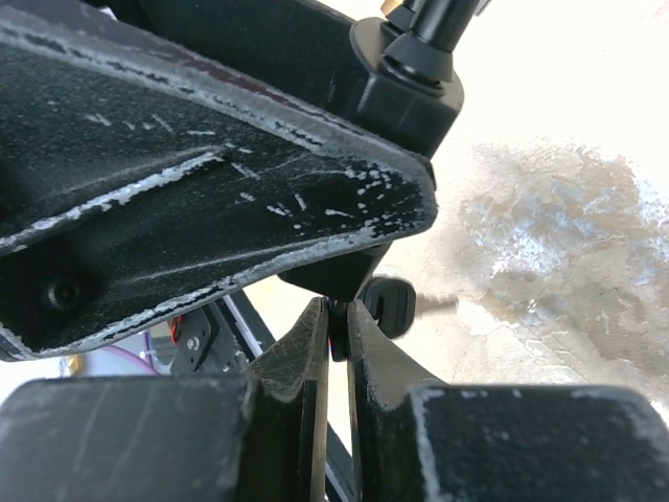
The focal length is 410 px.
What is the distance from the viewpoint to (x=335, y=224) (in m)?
0.071

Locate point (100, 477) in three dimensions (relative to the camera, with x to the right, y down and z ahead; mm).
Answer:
(-17, 16, 29)

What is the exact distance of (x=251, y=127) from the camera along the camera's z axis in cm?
6.0

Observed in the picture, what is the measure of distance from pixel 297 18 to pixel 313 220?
0.065m

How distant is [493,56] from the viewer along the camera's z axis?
0.218m

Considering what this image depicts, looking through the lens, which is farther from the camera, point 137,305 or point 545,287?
point 545,287

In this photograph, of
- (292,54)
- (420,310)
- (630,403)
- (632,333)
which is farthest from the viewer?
(420,310)

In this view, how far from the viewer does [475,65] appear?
22.6cm

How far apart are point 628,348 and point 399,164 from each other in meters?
0.167

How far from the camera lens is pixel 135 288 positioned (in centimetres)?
8.1

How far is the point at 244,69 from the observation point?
11.4 centimetres

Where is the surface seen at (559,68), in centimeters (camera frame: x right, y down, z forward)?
(10.4, -9.0, 19.5)

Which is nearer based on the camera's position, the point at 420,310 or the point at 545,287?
the point at 545,287

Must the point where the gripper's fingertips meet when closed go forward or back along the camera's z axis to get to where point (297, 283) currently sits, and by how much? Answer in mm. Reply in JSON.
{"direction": "back", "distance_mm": 60}

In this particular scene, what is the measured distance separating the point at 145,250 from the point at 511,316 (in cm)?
18.4

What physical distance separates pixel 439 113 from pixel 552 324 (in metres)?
0.166

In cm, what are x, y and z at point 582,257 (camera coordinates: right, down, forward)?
(11.0, 0.0, 18.7)

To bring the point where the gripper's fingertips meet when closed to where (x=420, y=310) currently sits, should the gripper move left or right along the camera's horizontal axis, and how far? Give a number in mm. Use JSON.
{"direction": "right", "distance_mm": 48}

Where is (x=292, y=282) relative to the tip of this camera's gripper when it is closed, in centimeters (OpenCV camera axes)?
(-1.0, -1.2, -6.0)

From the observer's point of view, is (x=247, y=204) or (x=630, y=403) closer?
(x=630, y=403)

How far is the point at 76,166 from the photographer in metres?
0.066

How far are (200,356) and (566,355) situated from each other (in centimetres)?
34.5

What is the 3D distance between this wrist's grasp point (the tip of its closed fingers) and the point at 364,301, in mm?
23

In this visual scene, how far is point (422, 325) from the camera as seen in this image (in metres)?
0.247

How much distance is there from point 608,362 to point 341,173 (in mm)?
174

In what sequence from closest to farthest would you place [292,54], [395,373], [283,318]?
[395,373], [292,54], [283,318]

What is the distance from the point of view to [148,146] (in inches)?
2.50
